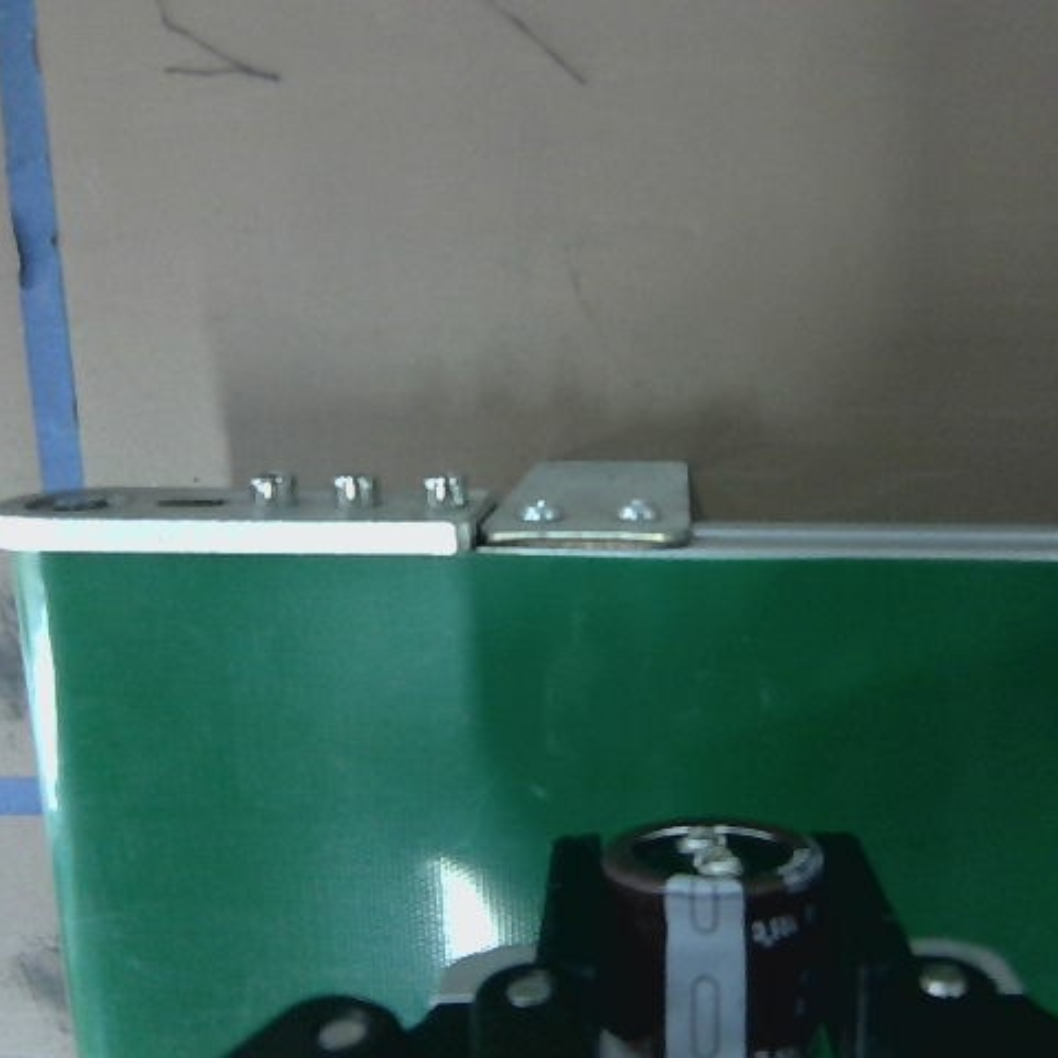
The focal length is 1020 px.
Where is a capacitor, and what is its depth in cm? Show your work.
Location: (713, 931)
Edge pixels: (605, 938), (823, 938)
Span in pixels = 823 - 605 = 218 px
True span ~ 2.8 cm
Depth = focal length * true span / span in pixels = 1020 * 2.8 / 218 = 13.1 cm
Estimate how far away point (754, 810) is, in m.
0.169
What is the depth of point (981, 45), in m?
0.205
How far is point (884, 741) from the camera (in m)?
0.165
